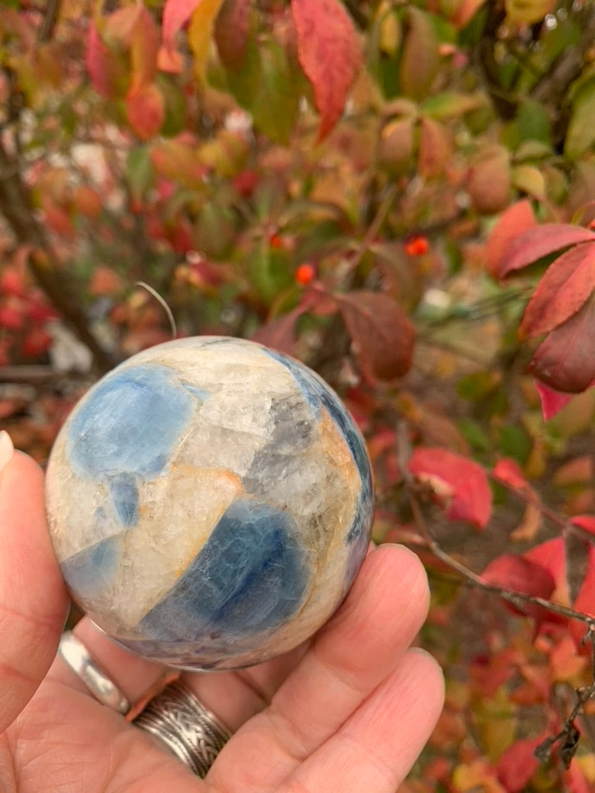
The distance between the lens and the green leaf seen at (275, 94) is 34.8 cm.
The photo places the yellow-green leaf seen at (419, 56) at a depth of 35.6 cm.
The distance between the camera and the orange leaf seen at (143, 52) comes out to 34.2 cm.
